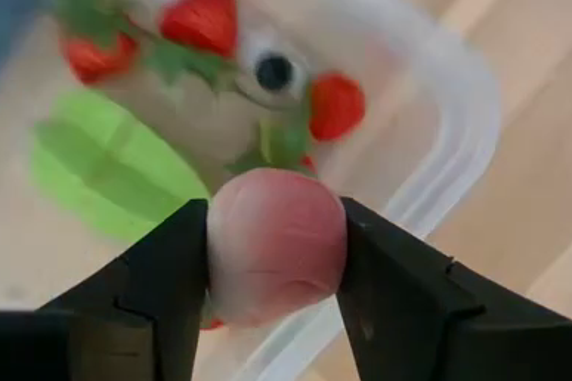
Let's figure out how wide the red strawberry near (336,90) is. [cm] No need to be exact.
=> About 2 centimetres.
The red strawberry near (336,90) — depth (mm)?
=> Roughly 184 millimetres.
